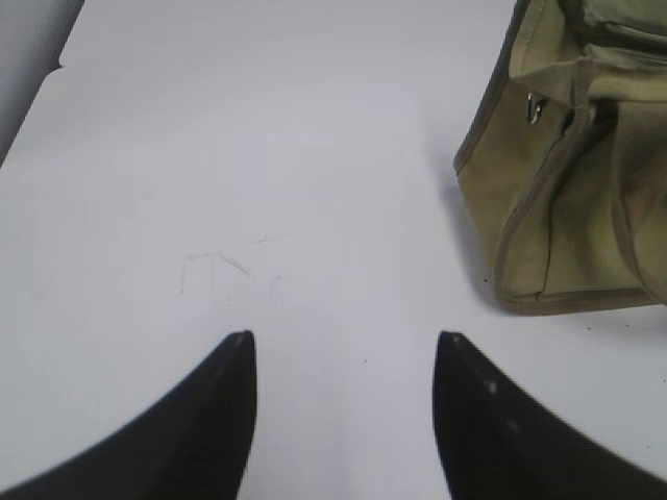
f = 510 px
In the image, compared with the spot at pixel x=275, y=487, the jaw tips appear higher.
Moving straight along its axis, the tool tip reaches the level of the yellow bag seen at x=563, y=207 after 20.7 centimetres.
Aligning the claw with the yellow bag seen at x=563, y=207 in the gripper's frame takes 14.0 centimetres to the right and 2.9 centimetres down.
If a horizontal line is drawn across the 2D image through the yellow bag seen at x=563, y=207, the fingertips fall below it.
